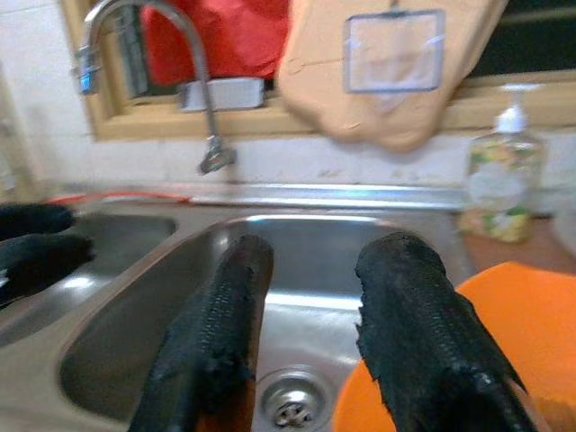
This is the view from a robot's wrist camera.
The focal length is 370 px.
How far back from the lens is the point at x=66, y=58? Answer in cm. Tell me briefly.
Looking through the camera, the point at x=66, y=58 is about 69.9 cm away.
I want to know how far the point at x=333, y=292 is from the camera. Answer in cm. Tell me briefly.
The point at x=333, y=292 has a depth from the camera of 56.9 cm.
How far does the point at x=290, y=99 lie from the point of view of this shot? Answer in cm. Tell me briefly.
Measured from the camera, the point at x=290, y=99 is 58.8 cm away.
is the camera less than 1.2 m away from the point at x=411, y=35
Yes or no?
Yes.
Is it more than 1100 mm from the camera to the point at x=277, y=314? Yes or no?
No.
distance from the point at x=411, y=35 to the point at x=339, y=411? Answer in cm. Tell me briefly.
The real-world distance between the point at x=411, y=35 and the point at x=339, y=411 is approximately 46.4 cm.
